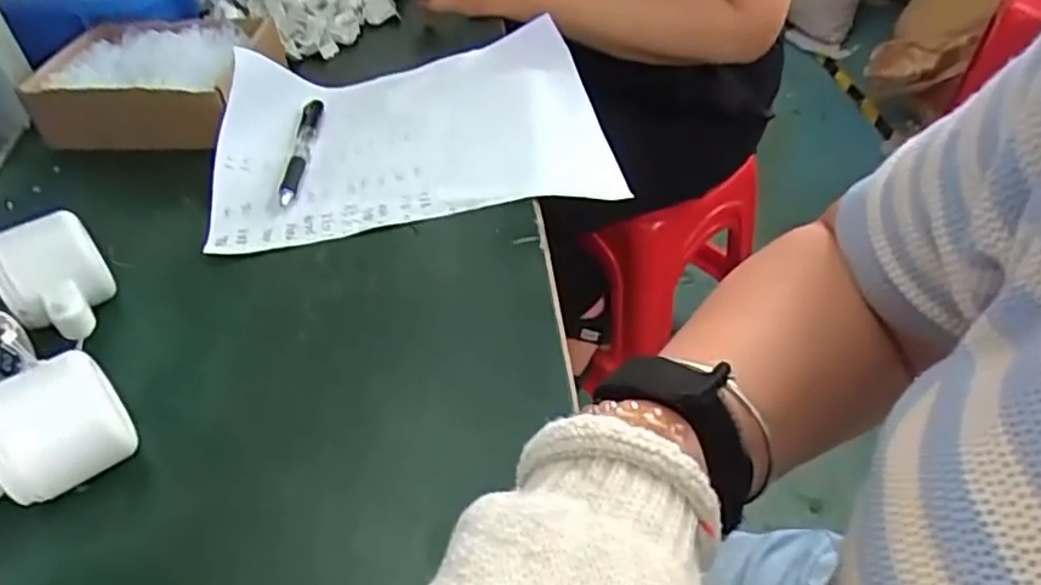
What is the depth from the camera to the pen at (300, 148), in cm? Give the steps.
Opposite edges: (317, 99), (284, 207)
Actual span across the view ≈ 8.7 cm
Span in pixels = sqrt((317 - 284)^2 + (207 - 99)^2) = 113 px
Focal length ≈ 720 px
Distance from the camera = focal length * actual span / span in pixels = 720 * 8.7 / 113 = 55.4 cm
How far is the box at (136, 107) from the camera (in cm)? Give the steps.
Opposite edges: (40, 68), (287, 65)
Actual span across the view ≈ 21.0 cm
Span in pixels = sqrt((287 - 40)^2 + (68 - 65)^2) = 247 px
Distance from the camera = focal length * actual span / span in pixels = 720 * 21.0 / 247 = 61.2 cm
